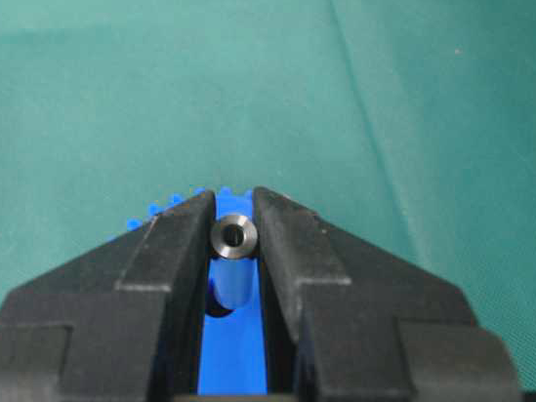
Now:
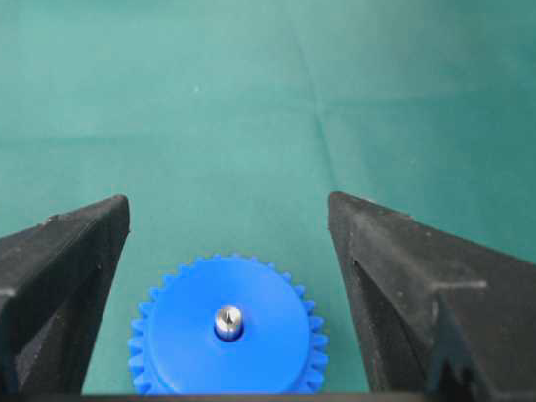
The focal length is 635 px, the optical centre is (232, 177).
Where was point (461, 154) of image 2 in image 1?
[517, 41]
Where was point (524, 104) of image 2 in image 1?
out of view
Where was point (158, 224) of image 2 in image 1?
[126, 148]
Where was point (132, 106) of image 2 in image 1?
out of view
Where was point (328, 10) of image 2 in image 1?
out of view
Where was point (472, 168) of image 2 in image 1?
[531, 59]
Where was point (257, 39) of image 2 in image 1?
out of view
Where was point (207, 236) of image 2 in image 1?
[191, 162]
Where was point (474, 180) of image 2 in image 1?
[534, 74]
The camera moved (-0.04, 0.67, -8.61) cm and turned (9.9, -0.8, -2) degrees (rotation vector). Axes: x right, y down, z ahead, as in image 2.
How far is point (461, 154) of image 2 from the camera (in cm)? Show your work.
In image 1: (517, 41)
Lens distortion: small
Without the rotation = (517, 41) rotated by (-9.9, 0.8, 2) degrees = (524, 162)
Disparity in x = 524 − 461 = 63 px
Pixels from centre = 524 − 232 = 292 px
Depth = (focal length × move right − pixels from centre × move ahead) / disparity = (635 × (-0.04) − 292 × (-8.61)) / 63 = (-25.4 − (-2514.12)) / 63 = 2488.72 / 63 = 39.5 cm
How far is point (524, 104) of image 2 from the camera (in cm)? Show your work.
In image 1: out of view, so can't triangulate
Estimated depth ≈ 40.8 cm
